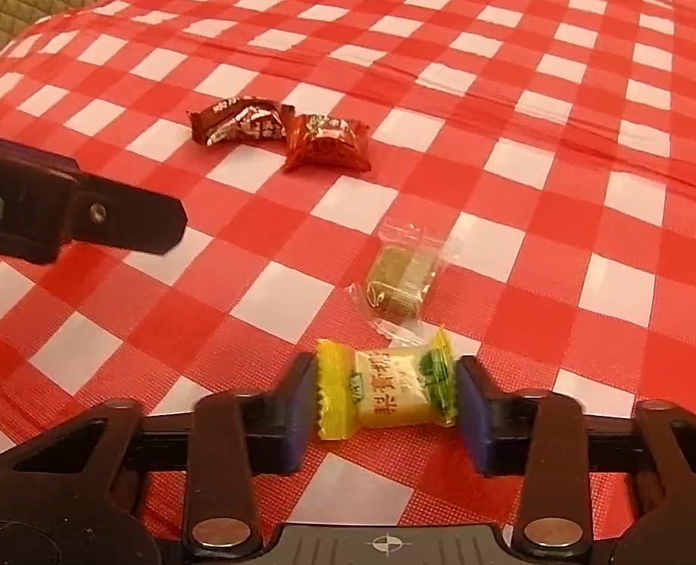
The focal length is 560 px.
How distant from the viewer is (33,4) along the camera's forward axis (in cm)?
75.5

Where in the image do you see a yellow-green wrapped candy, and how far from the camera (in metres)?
(386,386), 0.161 metres

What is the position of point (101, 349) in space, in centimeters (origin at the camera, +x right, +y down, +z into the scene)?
(-8.7, 2.5, 18.6)

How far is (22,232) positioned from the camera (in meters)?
0.116

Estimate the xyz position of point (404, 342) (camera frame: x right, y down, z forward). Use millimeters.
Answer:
(18, 20, 185)

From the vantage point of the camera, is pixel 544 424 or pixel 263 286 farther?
pixel 263 286

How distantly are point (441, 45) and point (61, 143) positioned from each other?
22.7 cm

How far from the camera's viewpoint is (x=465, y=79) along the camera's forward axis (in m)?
0.291

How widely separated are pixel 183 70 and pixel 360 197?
15.5 centimetres

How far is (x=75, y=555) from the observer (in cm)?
5.3

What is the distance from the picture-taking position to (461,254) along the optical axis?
20.9cm

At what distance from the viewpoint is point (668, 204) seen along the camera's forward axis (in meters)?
0.222

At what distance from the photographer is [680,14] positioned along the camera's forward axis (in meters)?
0.364

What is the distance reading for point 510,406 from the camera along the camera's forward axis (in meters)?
0.098

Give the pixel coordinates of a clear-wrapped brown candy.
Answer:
(405, 278)

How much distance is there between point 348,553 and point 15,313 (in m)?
0.192

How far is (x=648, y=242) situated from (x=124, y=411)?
0.203m

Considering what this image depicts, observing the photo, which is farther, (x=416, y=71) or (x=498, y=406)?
(x=416, y=71)

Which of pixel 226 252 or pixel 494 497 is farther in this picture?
pixel 226 252
